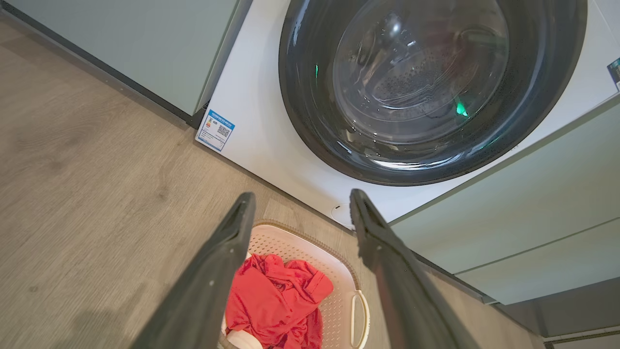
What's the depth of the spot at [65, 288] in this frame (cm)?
Roughly 36.1 cm

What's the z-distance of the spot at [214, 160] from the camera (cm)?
Roughly 66.9 cm

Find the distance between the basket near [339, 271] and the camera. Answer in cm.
Roughly 54.4 cm

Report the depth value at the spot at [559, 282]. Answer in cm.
Roughly 90.0 cm

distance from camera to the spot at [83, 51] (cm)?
Roughly 53.2 cm

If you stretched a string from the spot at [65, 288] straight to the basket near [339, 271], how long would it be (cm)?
Roughly 50.1 cm

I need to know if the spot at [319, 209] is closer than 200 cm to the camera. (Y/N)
Y

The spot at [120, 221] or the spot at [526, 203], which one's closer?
The spot at [120, 221]

